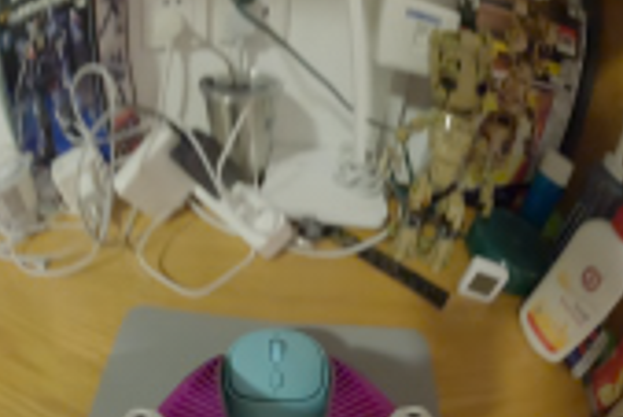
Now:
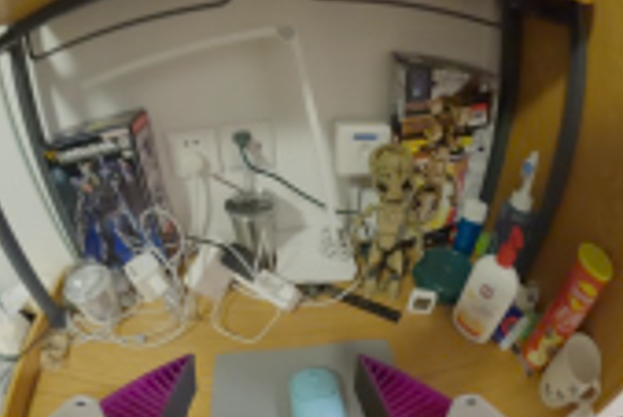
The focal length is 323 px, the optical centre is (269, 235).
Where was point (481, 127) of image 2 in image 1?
[570, 58]
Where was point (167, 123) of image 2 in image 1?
out of view
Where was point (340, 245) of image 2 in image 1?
[367, 172]
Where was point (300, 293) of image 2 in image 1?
[291, 231]
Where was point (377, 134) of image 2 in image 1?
[442, 18]
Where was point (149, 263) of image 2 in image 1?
[82, 158]
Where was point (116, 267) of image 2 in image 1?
[52, 167]
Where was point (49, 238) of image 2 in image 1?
[0, 132]
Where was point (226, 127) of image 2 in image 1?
out of view
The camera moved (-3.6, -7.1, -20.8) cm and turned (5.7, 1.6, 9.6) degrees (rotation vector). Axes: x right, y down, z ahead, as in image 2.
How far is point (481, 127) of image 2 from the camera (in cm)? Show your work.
In image 1: (570, 58)
Lens distortion: too large to triangulate
Depth by eye ≈ 44.2 cm
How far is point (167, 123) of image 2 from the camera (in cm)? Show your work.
In image 1: out of view, so can't triangulate
Depth by eye ≈ 51.6 cm
